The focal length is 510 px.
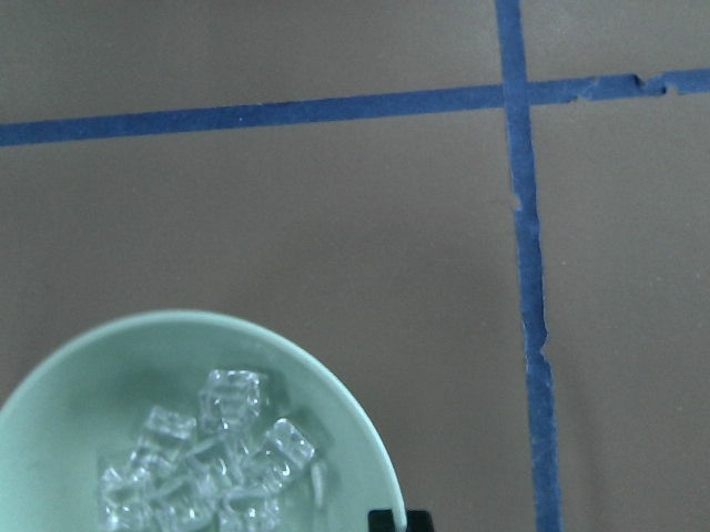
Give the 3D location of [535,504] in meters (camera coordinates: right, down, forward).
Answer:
(0.068, 0.091, 0.194)

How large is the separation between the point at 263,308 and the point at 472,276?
85mm

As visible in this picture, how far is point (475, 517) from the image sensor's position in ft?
0.641

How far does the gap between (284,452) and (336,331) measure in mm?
49

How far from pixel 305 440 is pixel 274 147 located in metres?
0.118

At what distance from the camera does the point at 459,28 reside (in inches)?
8.38

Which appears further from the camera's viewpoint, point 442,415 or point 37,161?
point 37,161

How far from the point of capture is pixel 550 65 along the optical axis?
209mm

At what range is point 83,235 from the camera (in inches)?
8.56

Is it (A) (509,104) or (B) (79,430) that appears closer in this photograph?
(B) (79,430)

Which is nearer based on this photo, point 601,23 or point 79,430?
point 79,430

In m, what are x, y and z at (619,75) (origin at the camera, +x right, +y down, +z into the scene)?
(0.106, -0.076, 0.206)

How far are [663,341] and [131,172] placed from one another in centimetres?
22.6

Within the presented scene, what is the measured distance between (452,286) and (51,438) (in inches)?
6.17

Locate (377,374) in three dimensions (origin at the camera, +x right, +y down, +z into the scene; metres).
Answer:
(0.008, 0.043, 0.203)

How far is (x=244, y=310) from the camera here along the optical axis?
0.209m

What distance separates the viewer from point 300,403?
194 mm

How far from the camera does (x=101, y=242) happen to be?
8.52 inches

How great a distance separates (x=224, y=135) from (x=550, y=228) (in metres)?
0.139

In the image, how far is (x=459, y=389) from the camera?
0.200 m

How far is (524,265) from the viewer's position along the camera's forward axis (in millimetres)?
203
